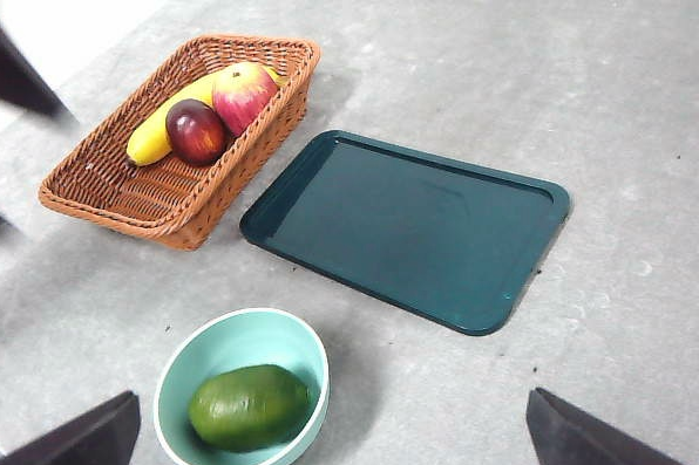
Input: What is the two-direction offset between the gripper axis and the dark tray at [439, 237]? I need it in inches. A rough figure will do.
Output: 4 inches right, 2 inches down
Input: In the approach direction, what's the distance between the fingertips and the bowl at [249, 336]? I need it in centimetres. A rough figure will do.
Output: 25 centimetres
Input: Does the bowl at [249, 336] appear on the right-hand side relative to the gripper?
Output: no
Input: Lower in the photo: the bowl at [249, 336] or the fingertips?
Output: the fingertips
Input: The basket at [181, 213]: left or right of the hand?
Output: left
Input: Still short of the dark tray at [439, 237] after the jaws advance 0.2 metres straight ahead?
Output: yes
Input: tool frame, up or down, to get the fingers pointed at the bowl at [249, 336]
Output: down
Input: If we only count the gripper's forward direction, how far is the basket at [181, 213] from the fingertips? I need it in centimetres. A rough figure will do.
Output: 35 centimetres
